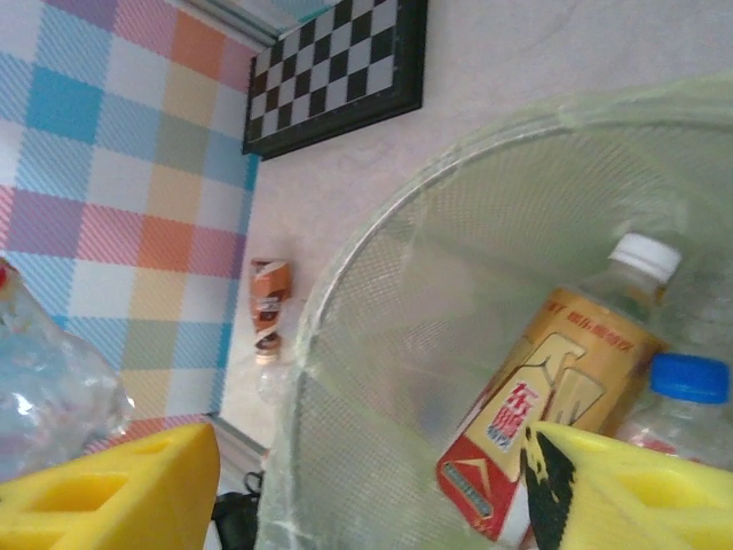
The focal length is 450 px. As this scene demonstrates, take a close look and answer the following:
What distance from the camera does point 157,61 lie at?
0.732 m

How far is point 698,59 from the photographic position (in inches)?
14.26

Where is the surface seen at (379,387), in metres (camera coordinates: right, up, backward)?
(0.010, -0.061, -0.245)

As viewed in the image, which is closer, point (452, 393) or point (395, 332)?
point (395, 332)

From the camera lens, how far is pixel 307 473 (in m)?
0.224

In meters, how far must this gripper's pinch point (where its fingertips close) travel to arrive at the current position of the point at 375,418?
0.162

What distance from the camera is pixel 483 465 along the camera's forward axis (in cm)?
24.7

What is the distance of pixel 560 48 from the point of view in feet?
1.456

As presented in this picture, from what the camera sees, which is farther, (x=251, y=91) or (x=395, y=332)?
(x=251, y=91)

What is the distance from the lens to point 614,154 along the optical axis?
15.4 cm

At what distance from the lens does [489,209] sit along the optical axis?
200mm

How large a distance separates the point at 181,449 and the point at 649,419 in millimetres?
233

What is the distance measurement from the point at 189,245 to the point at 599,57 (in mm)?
670

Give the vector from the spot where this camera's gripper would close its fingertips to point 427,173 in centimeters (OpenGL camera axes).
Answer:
(2.6, 7.7, -9.3)

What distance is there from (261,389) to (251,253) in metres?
0.235

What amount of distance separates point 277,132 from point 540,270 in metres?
0.552

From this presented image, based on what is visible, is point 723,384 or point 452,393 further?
point 452,393

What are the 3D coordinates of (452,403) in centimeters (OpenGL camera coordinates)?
(6.0, -8.3, -29.3)

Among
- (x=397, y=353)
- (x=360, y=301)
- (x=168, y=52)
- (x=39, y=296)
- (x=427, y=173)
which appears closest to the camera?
(x=427, y=173)

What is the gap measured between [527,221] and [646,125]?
8.6 cm

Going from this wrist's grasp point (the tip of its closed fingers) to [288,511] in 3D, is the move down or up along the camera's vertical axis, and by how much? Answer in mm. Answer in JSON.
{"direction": "down", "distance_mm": 79}

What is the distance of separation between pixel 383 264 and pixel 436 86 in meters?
0.416

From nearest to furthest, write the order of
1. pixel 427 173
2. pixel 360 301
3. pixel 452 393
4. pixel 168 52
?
pixel 427 173 < pixel 360 301 < pixel 452 393 < pixel 168 52

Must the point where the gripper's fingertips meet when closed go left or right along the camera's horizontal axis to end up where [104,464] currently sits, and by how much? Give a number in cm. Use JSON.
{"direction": "left", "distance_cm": 4.3}

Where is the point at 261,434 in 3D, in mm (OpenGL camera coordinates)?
(-159, -253, -717)

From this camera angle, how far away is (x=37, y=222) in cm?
63.8

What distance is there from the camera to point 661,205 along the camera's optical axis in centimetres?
19.6
